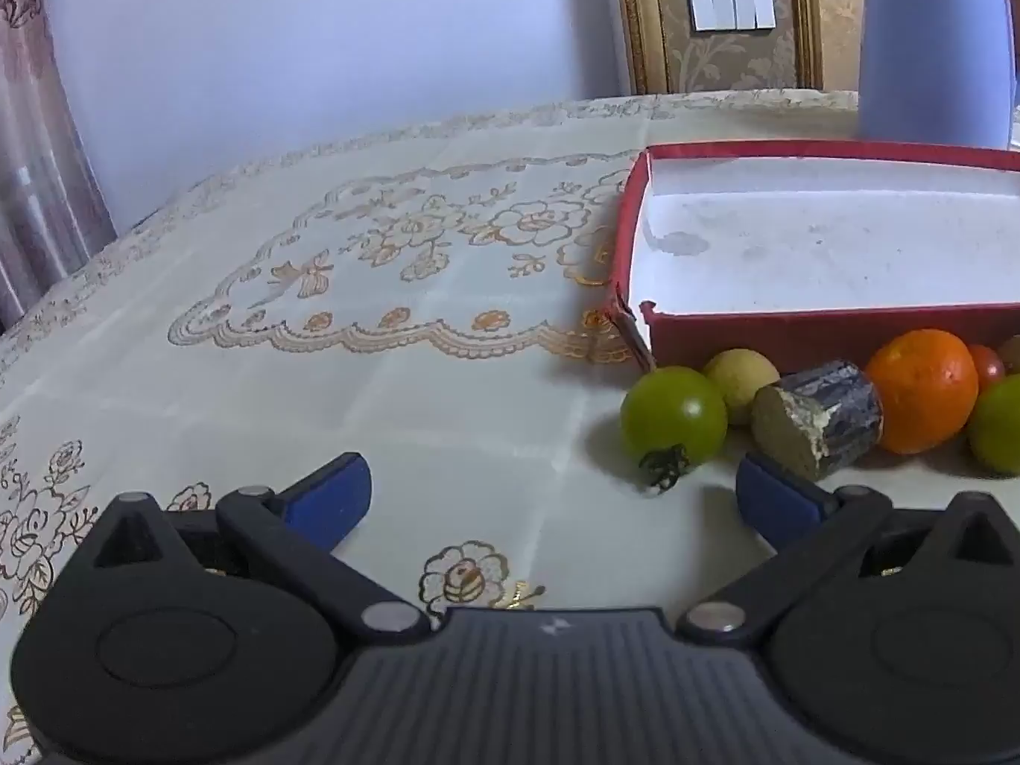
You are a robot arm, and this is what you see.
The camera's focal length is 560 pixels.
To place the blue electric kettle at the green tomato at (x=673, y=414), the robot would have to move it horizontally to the left in the image.
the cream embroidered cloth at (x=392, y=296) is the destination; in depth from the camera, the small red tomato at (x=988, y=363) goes farther
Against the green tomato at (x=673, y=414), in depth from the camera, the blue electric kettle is farther.
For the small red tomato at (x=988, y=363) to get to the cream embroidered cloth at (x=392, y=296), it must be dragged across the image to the left.
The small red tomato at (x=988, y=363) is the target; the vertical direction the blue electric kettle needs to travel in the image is down.
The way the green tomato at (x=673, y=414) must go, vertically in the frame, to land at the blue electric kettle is up.
